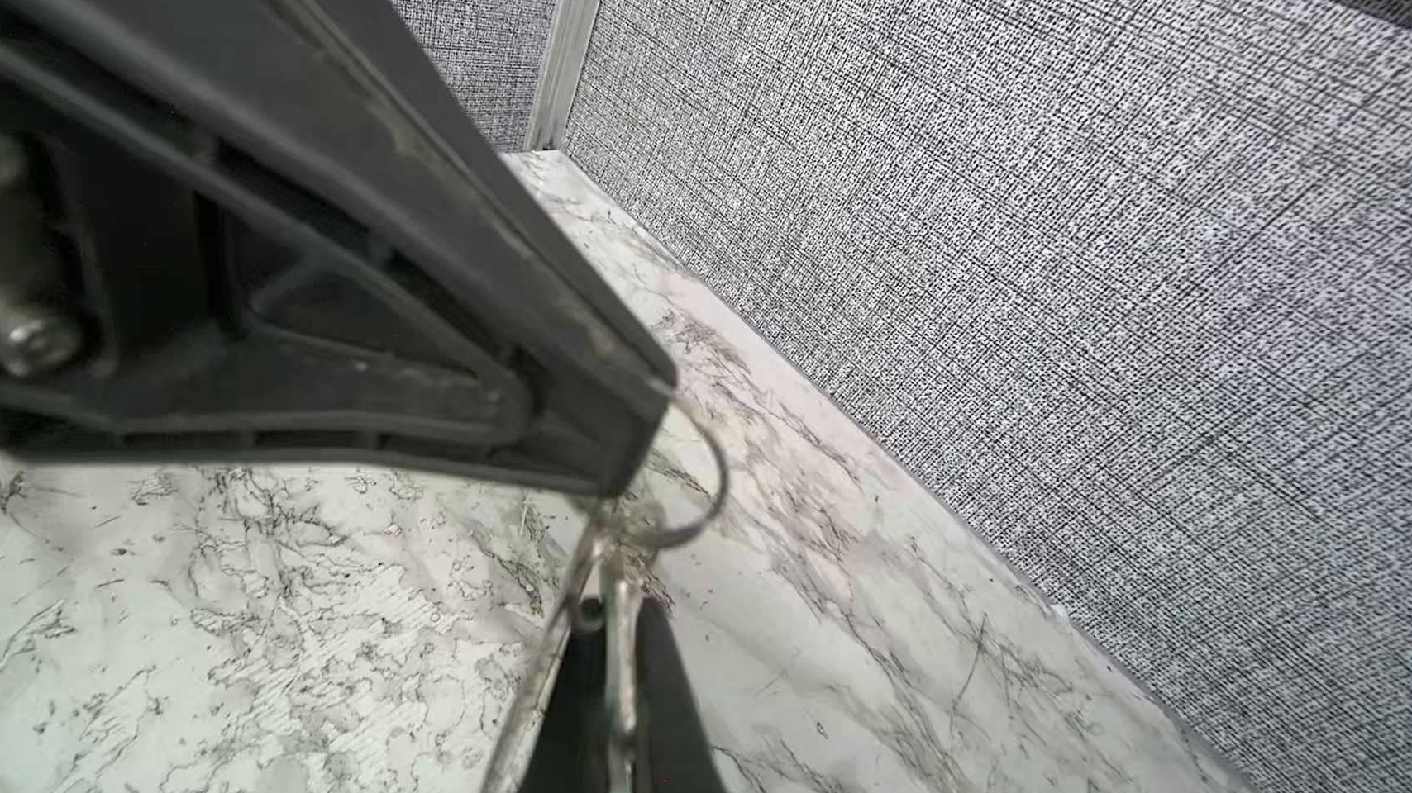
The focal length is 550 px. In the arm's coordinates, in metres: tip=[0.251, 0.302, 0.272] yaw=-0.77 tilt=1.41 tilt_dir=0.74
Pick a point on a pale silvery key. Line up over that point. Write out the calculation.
Pale silvery key: pixel (622, 645)
Going straight down, the gripper lands: below the picture
Offset right in the picture ≈ -0.004 m
Offset up in the picture ≈ -0.008 m (measured in the arm's xy plane; from this camera angle, the point appears above the landing spot)
Picture right, in the arm's axes = (cos(yaw), sin(yaw)) = (cos(-0.77), sin(-0.77)) = (0.718, -0.696)
Picture up, in the arm's axes = (-sin(yaw), cos(yaw)) = (0.696, 0.718)
Move = offset right * picture right + offset up * picture up = -0.004 * (0.718, -0.696) + (-0.008) * (0.696, 0.718) = (-0.008, -0.003) m
New position = tip + move = (0.251, 0.302) + (-0.008, -0.003) = (0.243, 0.299) m
Length of the move = sqrt((-0.008)^2 + (-0.003)^2) = 0.009 m
Lined up before the move (within 0.02 m)? 0.009 < 0.02, so yes
